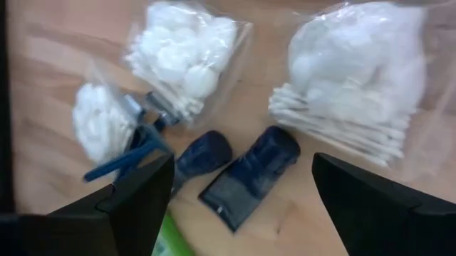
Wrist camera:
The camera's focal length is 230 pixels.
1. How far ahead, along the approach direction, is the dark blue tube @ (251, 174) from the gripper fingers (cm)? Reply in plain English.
It's 4.9 centimeters.
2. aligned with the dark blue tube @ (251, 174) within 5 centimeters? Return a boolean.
True
